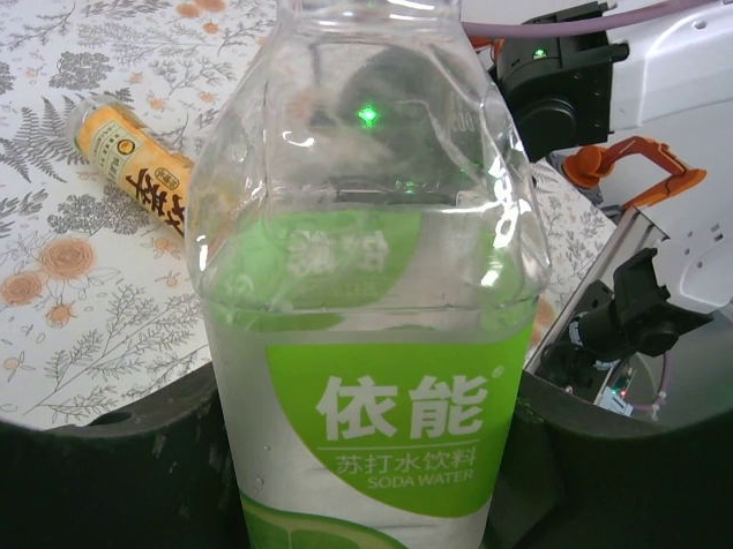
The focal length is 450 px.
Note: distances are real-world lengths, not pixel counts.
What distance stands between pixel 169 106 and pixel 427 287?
1.763 ft

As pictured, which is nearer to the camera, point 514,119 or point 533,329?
point 514,119

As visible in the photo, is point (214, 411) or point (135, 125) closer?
point (214, 411)

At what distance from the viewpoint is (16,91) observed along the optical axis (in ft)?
1.479

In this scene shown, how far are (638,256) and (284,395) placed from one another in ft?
1.569

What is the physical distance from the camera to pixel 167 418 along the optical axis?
71 millimetres

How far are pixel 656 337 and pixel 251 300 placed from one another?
476 mm

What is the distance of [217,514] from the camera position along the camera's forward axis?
0.081 m

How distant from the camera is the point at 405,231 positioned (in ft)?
0.227

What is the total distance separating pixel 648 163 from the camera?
693 millimetres

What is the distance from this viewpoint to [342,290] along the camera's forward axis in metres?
0.065

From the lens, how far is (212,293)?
69 millimetres

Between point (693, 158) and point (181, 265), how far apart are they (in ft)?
2.314

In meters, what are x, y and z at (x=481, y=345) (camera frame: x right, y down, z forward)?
(0.017, 0.011, 0.067)

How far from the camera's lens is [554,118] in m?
0.261

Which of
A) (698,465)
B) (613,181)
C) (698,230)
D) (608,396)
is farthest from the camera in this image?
(613,181)

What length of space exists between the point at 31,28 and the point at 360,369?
63.6 centimetres

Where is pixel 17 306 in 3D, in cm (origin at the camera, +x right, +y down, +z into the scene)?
(-28.2, 2.6, 35.8)

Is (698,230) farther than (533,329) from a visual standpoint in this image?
No

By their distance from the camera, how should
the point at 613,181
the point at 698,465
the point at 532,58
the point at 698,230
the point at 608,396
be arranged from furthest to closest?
1. the point at 613,181
2. the point at 608,396
3. the point at 698,230
4. the point at 532,58
5. the point at 698,465

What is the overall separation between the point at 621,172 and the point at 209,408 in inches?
31.60

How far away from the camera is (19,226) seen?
0.388 metres

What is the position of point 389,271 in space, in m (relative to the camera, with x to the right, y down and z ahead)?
(0.003, 0.000, 0.067)
